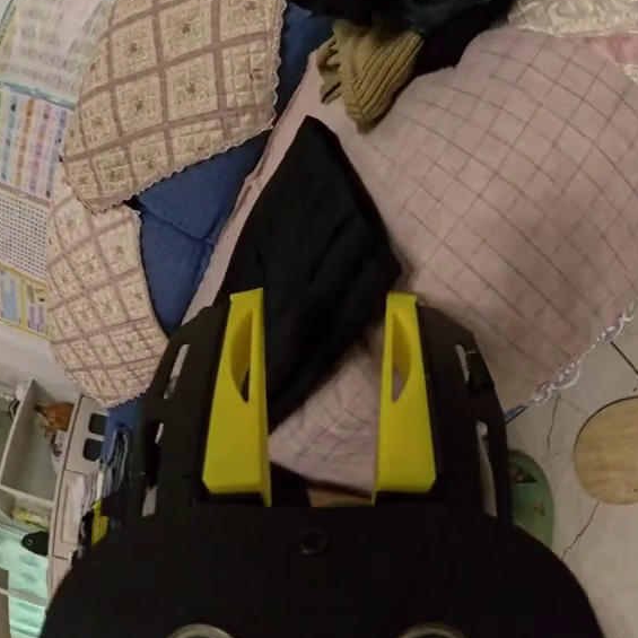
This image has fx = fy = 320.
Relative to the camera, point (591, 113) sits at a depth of 148 millimetres.
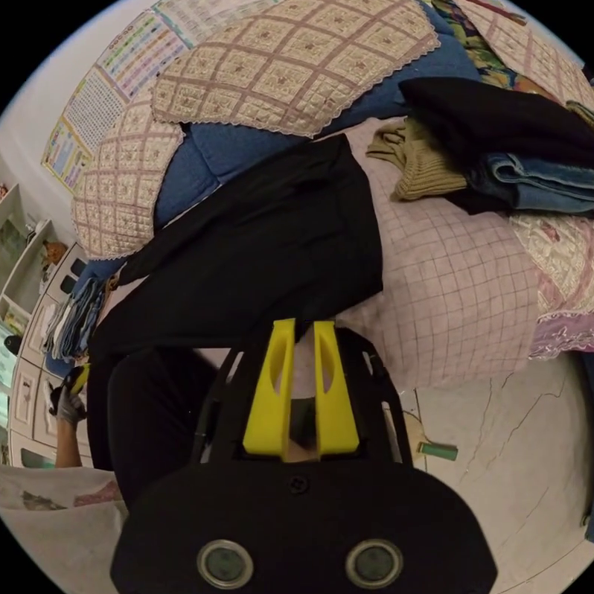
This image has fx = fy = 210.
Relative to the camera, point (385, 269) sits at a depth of 285 millimetres.
